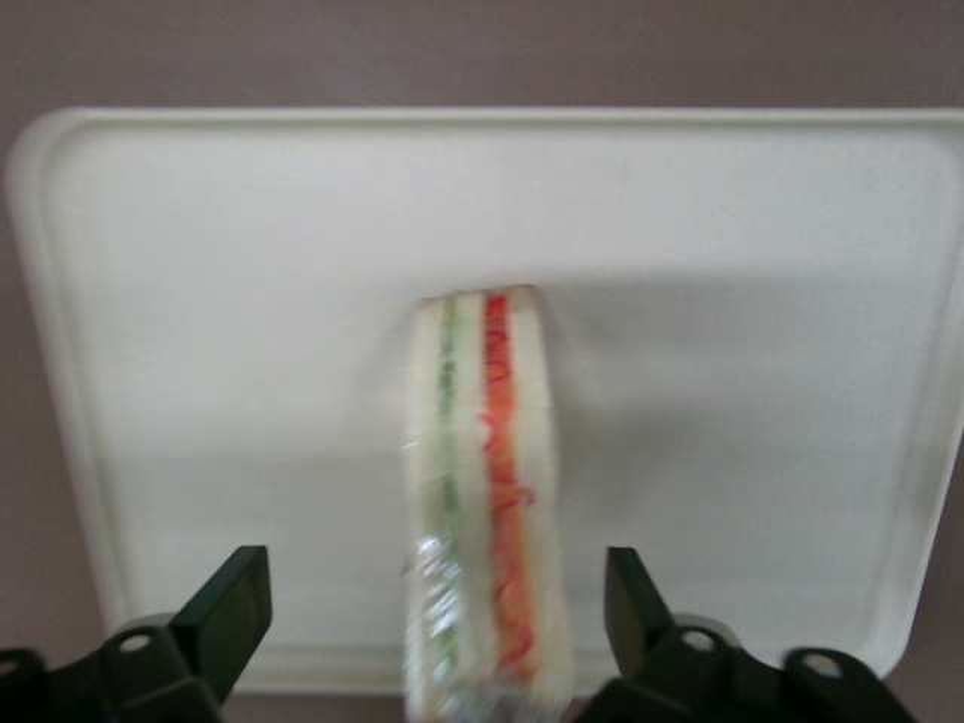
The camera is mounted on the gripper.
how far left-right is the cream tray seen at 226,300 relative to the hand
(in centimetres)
left: 9.5

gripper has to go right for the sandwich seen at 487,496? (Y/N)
Y

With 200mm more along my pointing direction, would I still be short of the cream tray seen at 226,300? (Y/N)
N

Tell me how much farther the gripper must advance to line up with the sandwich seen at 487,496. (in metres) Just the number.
0.019

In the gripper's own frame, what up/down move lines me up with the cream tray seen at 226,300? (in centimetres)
up: 6.7

